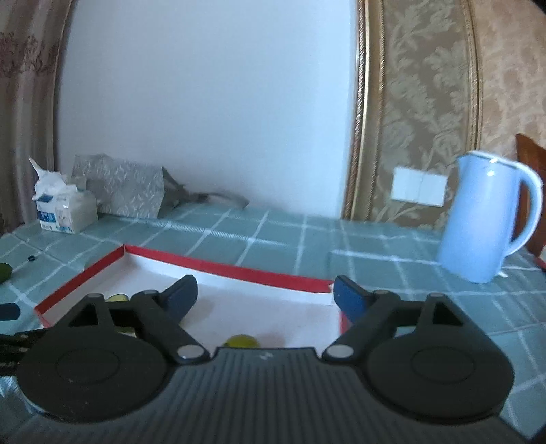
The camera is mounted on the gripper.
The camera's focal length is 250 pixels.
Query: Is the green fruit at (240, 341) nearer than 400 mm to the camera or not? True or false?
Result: True.
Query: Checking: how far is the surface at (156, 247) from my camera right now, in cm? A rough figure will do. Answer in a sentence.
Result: Seen from the camera, the surface at (156, 247) lies at a depth of 42 cm.
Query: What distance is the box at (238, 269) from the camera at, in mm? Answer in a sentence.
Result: In camera coordinates, the box at (238, 269) has a depth of 320 mm.
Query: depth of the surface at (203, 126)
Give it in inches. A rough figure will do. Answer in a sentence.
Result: The surface at (203, 126) lies at roughly 30 in from the camera.
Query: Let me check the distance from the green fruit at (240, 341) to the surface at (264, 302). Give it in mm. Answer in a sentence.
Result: The green fruit at (240, 341) and the surface at (264, 302) sit about 98 mm from each other.
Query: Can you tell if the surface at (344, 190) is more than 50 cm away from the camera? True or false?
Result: True.
